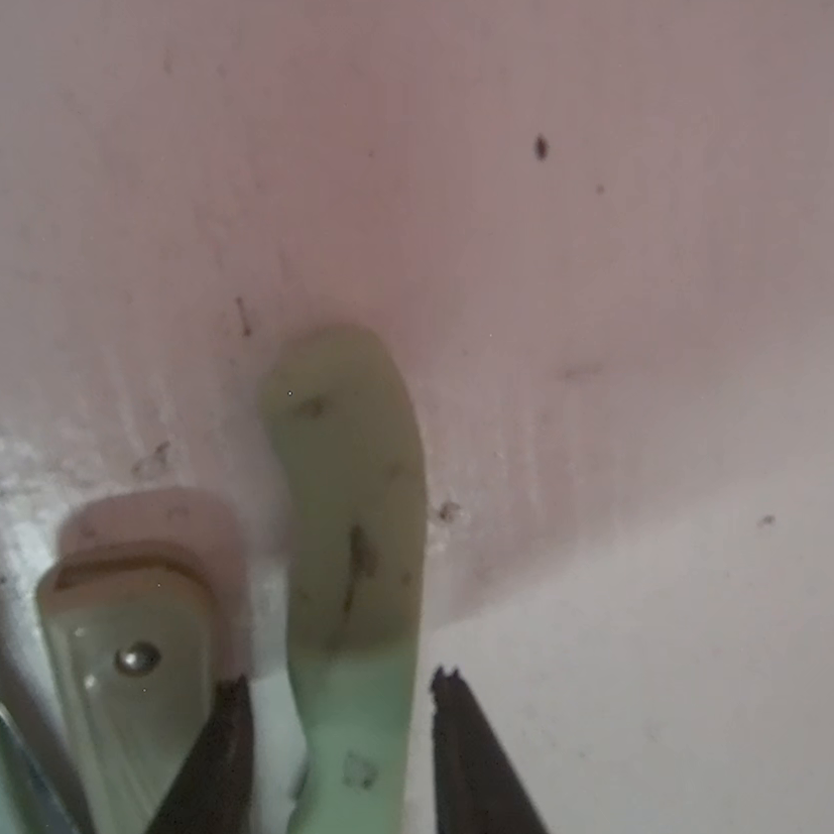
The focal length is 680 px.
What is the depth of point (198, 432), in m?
0.088
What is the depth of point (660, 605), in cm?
11.2
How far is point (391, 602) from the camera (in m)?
0.090
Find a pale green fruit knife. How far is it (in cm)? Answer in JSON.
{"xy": [340, 419], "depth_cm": 8.3}
